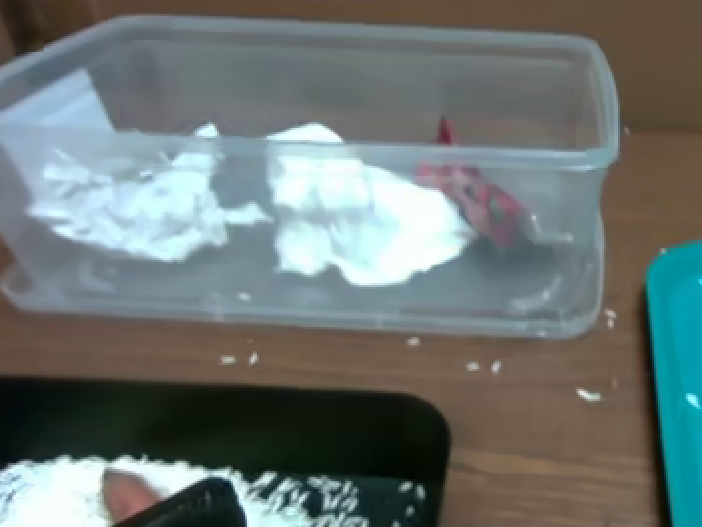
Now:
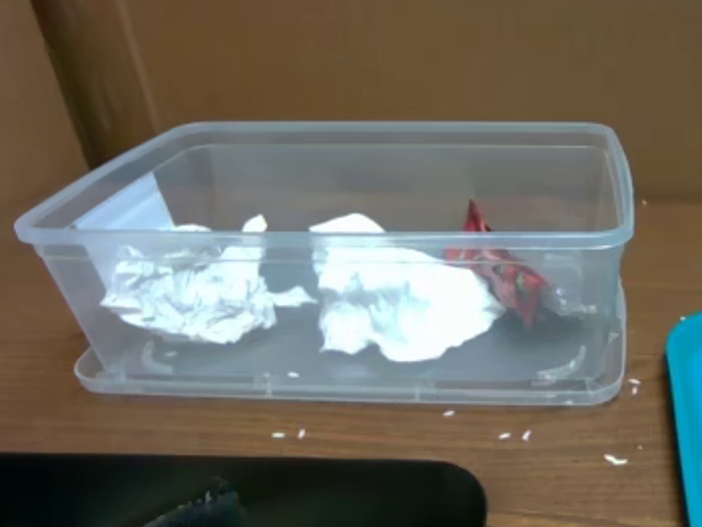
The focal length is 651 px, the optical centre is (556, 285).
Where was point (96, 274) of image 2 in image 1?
[19, 177]
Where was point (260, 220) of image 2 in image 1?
[211, 129]
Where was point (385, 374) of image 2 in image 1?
[346, 299]
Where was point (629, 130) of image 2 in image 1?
[616, 46]
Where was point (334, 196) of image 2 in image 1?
[293, 107]
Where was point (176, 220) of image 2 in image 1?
[115, 124]
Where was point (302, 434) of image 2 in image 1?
[254, 360]
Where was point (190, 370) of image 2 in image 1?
[132, 289]
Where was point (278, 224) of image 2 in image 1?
[230, 133]
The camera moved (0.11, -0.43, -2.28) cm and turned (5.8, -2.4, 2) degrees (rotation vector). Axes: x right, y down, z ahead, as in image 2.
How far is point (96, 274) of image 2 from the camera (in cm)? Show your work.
In image 1: (19, 177)
Lens distortion: too large to triangulate
Estimated depth ≈ 32.9 cm
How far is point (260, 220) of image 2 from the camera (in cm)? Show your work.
In image 1: (211, 129)
Lens distortion: small
With the camera's turn undone = (211, 129) rotated by (-5.8, 2.4, -2) degrees = (247, 211)
Parallax in x = 247 - 260 = -13 px
Pixels from centre = 247 - 556 = -309 px
Depth = (focal length × move right - pixels from centre × move ahead) / parallax = (651 × 0.11 - (-309) × (-2.28)) / (-13) = (71.61 - 704.52) / (-13) = -632.91 / (-13) = 48.7 cm
